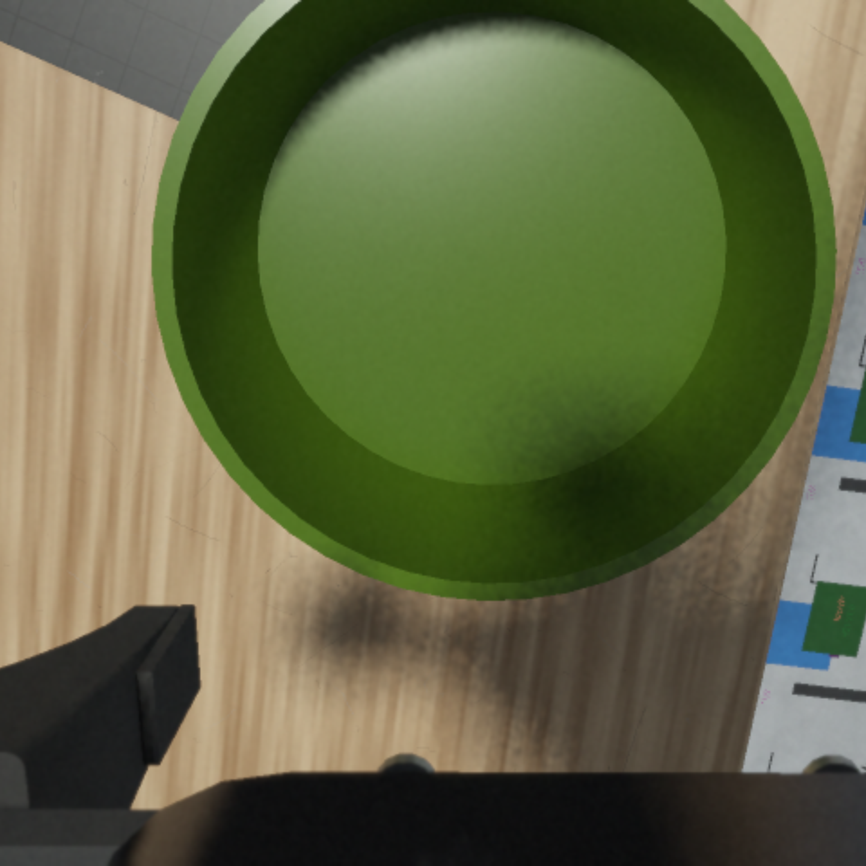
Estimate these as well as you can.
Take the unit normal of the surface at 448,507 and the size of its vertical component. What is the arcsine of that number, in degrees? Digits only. 15
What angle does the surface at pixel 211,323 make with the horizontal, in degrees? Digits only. 83
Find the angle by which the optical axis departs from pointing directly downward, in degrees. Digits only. 15
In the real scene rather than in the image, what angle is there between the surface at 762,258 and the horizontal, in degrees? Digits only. 78
